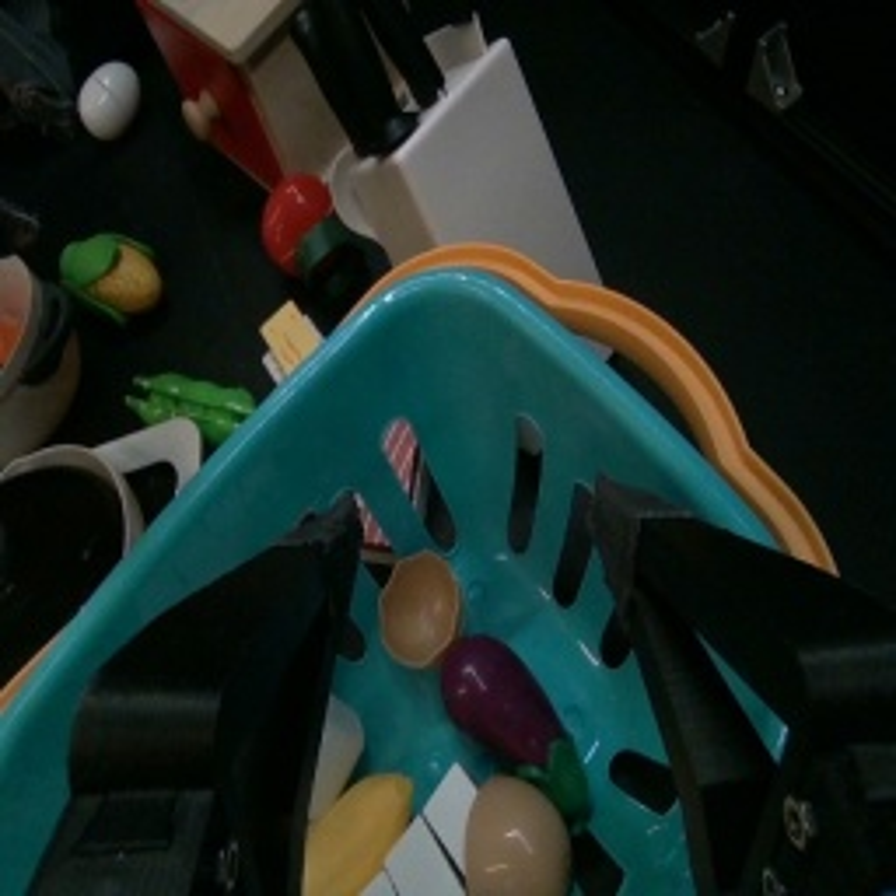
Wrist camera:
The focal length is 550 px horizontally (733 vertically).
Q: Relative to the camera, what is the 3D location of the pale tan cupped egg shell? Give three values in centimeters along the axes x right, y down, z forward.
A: (-1.3, 5.8, 27.3)
